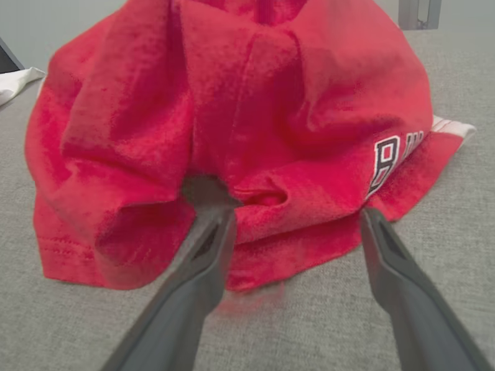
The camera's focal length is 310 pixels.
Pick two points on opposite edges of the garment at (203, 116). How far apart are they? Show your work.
Physical span ≈ 19.3 cm
Edge pixels: (30, 116), (433, 116)
Span in the image = 433 − 30 = 403 px
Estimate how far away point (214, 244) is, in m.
0.088
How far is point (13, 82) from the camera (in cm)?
35.4
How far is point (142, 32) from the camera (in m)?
0.101
